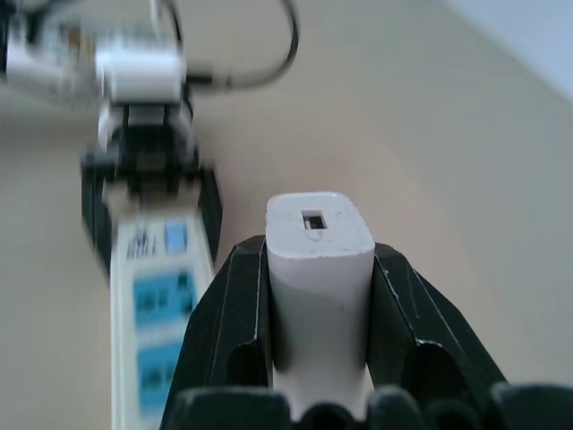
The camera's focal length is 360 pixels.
1. Estimate the blue switch near (175, 228)'s real width, not how big it looks in the image. Roughly is fine. Reply in plain English.
I'd say 13 mm.
2. Depth-wise, the blue switch near (175, 228) or the white charger near (319, 237): which comes first? Reply in plain English.
The white charger is closest.
3. What depth does the camera see the power strip near (162, 268) at? Roughly is fine. Reply in plain English.
193 mm from the camera.
4. Between the blue switch near (175, 228) and the power strip near (162, 268), what's the distance? Roughly is fine. Reply in plain English.
Somewhere around 27 mm.
